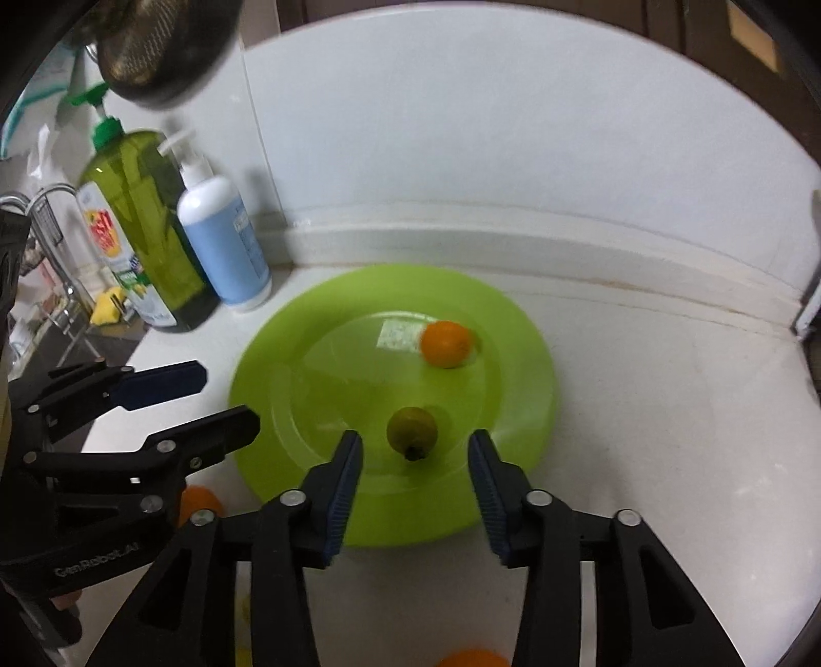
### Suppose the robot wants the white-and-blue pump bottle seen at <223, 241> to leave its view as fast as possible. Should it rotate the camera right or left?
Right.

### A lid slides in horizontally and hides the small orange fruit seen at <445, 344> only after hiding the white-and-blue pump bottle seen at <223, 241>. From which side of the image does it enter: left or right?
Left.

